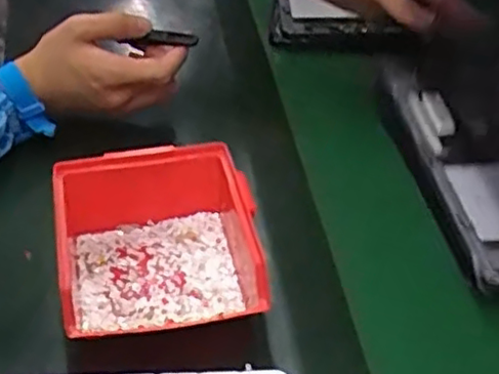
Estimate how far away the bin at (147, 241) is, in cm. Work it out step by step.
Endpoints: (56, 265), (261, 240)
True span ~ 13.5 cm
Span in the image = sqrt((261 - 56)**2 + (265 - 240)**2) = 207 px
Focal length ~ 680 px
Distance from the camera = focal length * true span / span in the image = 680 * 13.5 / 207 = 44.3 cm
